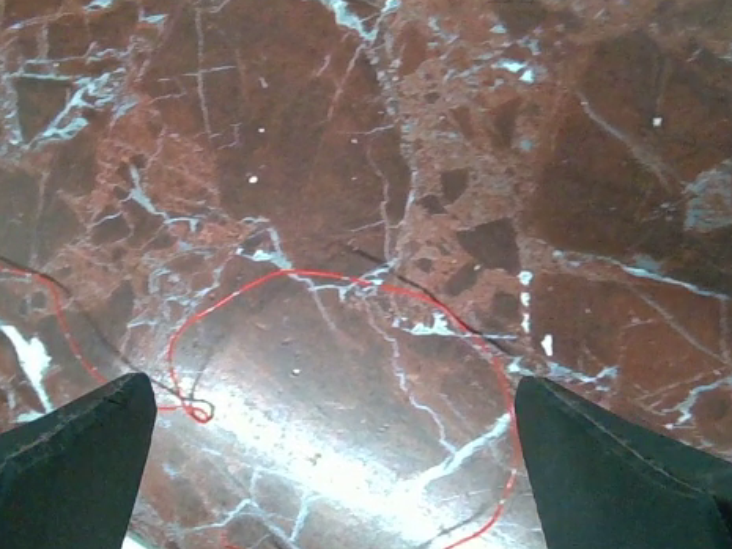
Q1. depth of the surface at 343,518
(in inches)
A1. 11.7

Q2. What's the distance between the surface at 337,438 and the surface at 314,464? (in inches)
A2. 0.7

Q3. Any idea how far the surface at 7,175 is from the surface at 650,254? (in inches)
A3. 13.4

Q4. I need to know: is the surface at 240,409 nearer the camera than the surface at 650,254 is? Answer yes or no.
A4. no

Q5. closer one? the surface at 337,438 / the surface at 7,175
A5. surface at 337,438

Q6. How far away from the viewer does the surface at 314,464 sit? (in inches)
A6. 11.9

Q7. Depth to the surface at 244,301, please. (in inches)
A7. 12.3

